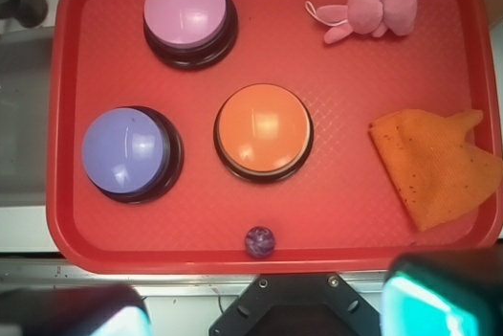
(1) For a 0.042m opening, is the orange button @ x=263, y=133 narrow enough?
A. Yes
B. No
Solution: B.
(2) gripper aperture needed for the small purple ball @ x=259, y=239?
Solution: 25mm
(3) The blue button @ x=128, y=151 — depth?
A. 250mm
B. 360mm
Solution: A.
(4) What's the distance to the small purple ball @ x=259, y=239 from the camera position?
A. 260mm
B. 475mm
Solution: A.
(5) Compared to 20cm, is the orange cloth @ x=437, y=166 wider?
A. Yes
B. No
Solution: B.
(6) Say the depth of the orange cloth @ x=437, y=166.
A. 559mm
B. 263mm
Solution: B.
